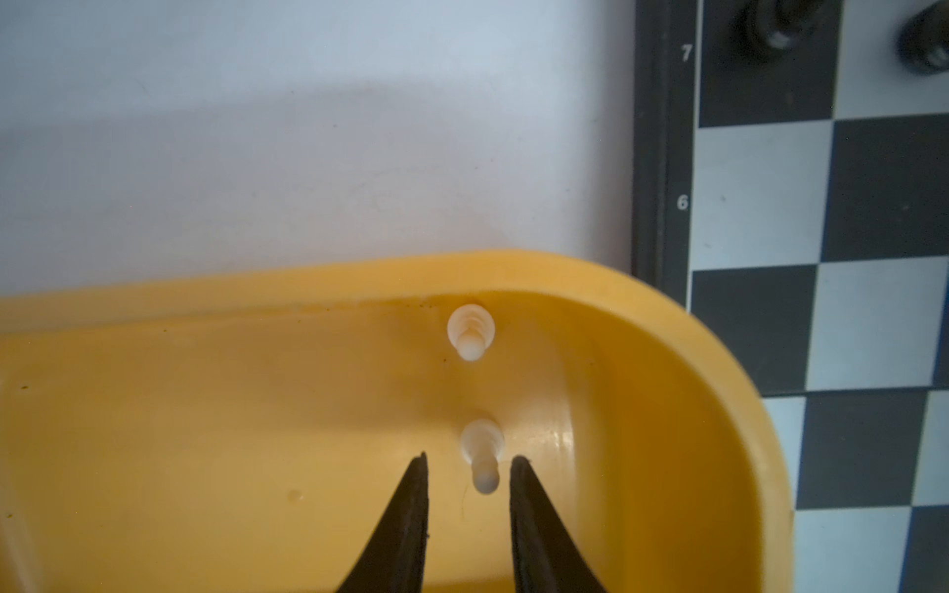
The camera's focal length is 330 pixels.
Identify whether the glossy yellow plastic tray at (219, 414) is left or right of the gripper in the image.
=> I'm going with left.
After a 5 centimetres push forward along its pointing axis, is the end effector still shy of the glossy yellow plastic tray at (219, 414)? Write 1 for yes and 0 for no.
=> 0
